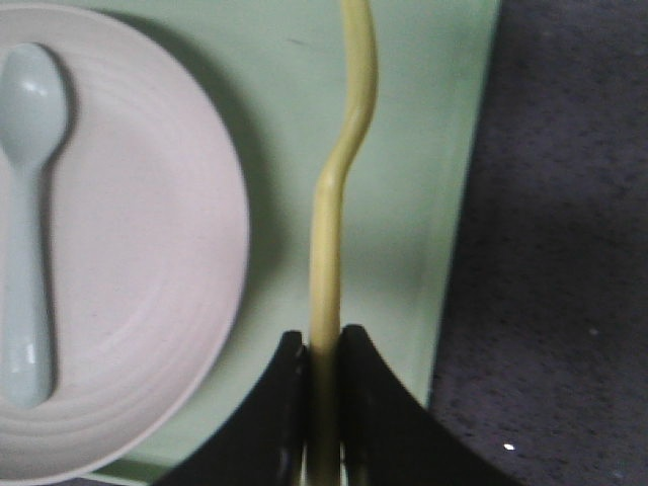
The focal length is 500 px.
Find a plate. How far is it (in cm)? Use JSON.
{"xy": [149, 203], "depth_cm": 22.2}
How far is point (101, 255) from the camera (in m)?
0.223
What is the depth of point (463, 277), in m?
0.217
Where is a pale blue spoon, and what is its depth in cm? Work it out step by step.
Location: (34, 108)
Opposite edges: (34, 45), (34, 406)
Size in the image = 406 − 45 = 361 px
Real size ≈ 15.5 cm
Depth = focal length × real size ÷ size in the image = 500 × 15.5 ÷ 361 = 21.5 cm
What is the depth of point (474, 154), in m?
0.218
